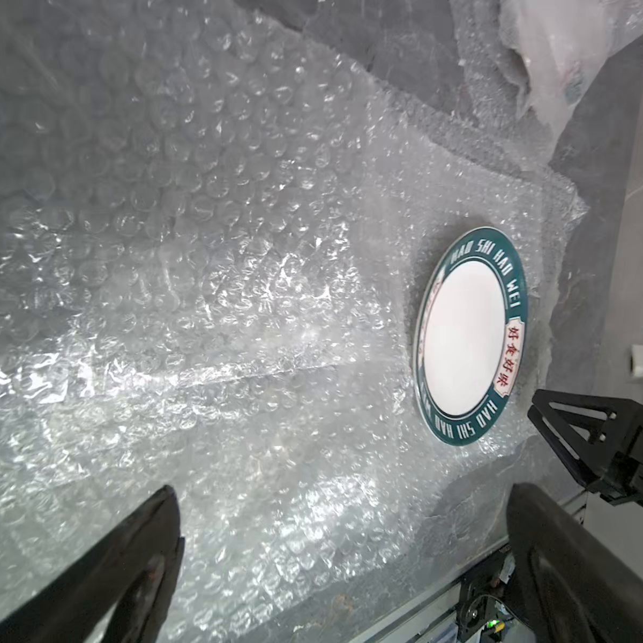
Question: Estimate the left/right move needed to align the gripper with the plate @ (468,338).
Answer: Approximately 111 mm to the right.

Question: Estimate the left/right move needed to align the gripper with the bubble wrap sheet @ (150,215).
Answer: Approximately 85 mm to the left.

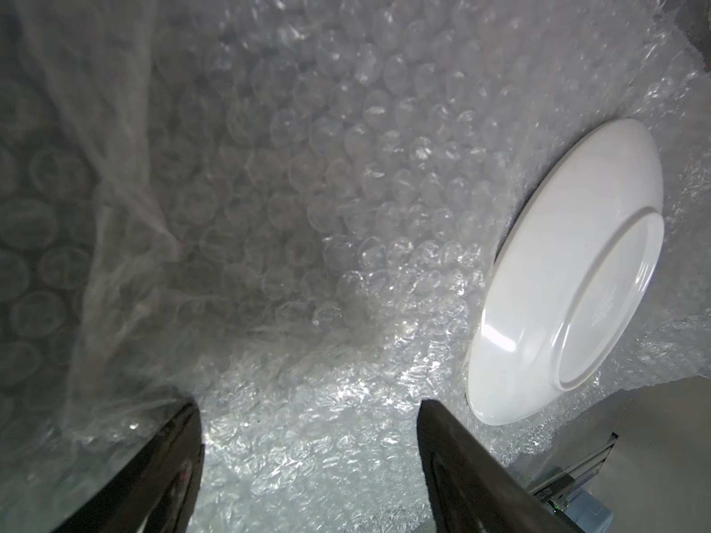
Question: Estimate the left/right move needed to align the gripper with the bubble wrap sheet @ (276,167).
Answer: Approximately 10 mm to the left.

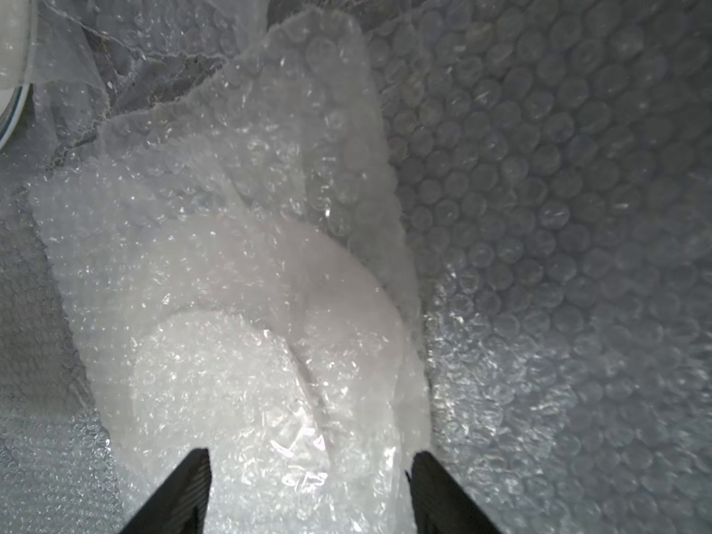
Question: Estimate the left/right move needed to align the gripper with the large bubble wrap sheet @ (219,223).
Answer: Approximately 46 mm to the left.

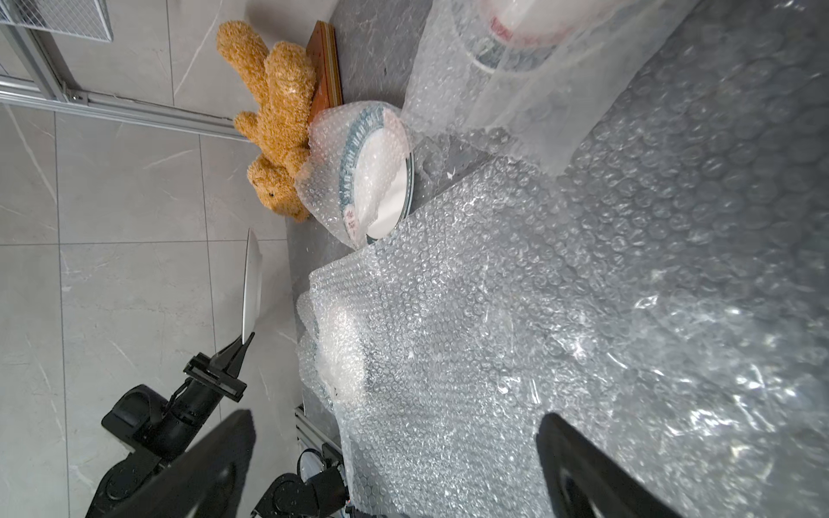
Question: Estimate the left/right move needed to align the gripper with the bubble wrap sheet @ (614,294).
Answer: Approximately 134 mm to the right.

